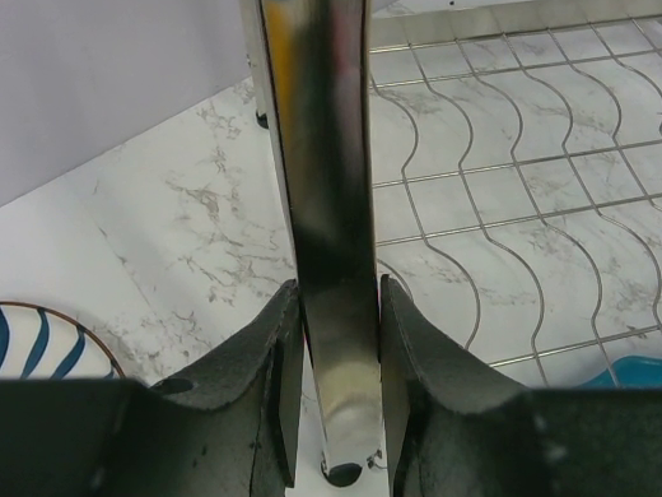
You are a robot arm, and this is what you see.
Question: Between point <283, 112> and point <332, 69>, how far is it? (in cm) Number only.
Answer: 1.3

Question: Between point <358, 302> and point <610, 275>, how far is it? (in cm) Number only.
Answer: 28.4

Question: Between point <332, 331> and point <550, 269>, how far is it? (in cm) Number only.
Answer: 26.0

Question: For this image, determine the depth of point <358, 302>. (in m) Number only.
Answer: 0.126

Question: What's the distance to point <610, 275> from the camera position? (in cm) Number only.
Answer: 33.9

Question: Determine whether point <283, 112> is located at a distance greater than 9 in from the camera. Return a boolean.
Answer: False

